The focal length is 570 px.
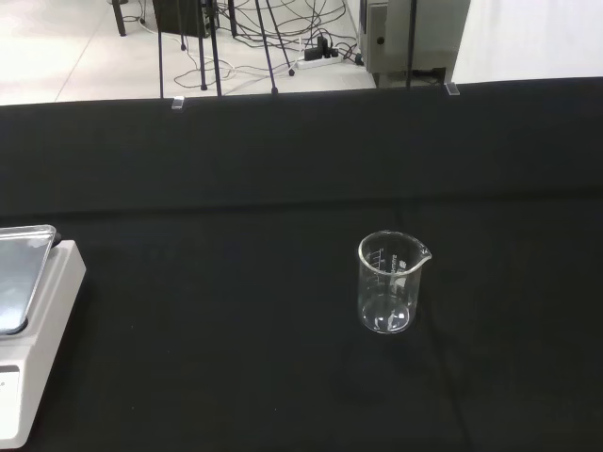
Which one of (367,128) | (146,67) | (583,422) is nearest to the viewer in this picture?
(583,422)

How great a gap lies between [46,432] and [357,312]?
0.34 meters

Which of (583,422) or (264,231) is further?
(264,231)

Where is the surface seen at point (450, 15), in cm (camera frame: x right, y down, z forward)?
(56.6, -81.9, 224.2)

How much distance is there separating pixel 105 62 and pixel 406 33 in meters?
1.52

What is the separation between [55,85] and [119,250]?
2.30m

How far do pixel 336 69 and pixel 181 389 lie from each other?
7.868 feet

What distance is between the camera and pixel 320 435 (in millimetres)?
541

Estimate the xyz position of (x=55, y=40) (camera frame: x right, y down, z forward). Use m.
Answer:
(-1.331, -1.002, 3.107)

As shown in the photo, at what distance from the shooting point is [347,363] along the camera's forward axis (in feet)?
1.98

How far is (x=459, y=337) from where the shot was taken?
0.63 meters

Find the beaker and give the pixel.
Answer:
[391, 281]

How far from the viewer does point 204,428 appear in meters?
0.55

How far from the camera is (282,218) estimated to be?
78.3 cm

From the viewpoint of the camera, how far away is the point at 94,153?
90.8 cm

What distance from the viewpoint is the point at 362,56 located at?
2.77m

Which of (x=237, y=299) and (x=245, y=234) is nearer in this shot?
(x=237, y=299)

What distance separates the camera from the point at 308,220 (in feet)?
2.56
